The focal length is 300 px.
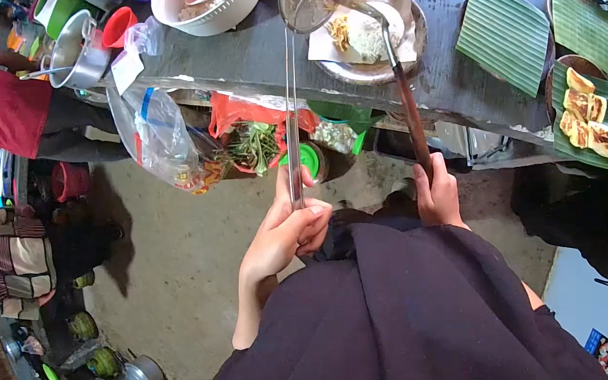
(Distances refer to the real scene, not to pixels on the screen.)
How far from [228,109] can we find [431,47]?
2.291 ft

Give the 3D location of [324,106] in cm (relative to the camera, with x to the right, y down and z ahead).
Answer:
(5.4, -23.5, 81.6)

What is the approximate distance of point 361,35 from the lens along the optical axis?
39.7 centimetres

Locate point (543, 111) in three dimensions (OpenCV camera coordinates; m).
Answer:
(0.399, -0.131, 0.366)

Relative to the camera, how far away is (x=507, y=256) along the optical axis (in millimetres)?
1212

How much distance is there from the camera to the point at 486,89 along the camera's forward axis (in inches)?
15.41

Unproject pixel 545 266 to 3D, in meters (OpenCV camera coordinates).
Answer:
(1.251, 0.439, 1.141)

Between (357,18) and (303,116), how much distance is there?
52.7 centimetres

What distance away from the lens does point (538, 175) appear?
3.247 ft

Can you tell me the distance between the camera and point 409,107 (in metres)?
0.353

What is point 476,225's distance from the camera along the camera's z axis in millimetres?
1304

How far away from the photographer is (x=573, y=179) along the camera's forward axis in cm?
84.4

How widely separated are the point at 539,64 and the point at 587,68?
12.5cm

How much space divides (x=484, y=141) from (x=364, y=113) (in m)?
0.405

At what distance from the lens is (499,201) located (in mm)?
1201

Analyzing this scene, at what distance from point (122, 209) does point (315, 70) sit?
179.6 centimetres

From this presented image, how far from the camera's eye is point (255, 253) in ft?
0.956
